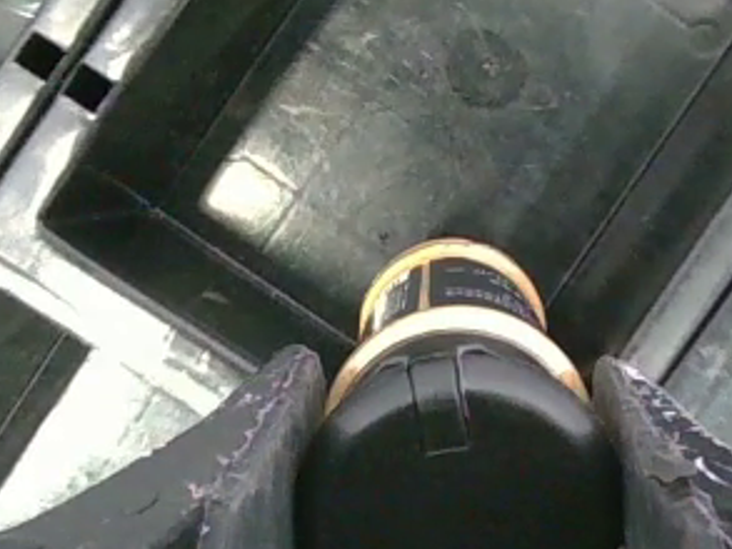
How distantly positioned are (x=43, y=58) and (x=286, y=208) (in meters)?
0.089

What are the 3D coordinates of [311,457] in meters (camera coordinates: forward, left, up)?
(0.102, 0.005, -0.019)

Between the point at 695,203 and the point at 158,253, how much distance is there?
0.115 m

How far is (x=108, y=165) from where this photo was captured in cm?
19.8

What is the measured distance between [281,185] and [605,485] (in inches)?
6.84

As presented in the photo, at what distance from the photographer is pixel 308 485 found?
0.094 metres

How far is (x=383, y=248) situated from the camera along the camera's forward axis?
25.5 centimetres

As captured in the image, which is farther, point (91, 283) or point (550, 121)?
point (550, 121)

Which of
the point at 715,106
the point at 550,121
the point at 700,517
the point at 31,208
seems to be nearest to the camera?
the point at 700,517

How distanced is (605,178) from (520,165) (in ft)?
0.074

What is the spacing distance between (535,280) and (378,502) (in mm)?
172

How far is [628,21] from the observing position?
24.5 centimetres

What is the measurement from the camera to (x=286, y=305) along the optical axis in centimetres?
25.5

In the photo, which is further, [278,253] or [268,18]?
[278,253]

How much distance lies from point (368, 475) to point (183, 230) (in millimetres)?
168

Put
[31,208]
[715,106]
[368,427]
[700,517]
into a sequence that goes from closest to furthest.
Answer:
1. [700,517]
2. [368,427]
3. [31,208]
4. [715,106]

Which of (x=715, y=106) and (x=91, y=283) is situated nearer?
(x=91, y=283)

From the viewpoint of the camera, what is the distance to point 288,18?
0.249m

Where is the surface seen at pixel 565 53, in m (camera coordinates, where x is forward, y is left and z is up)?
(0.247, -0.052, 0.057)

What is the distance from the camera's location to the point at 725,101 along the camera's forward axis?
0.218 metres

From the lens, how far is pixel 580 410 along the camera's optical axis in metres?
0.116

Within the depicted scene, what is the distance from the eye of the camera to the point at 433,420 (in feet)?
0.377

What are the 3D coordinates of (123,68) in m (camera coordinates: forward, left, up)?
(0.177, 0.042, 0.036)
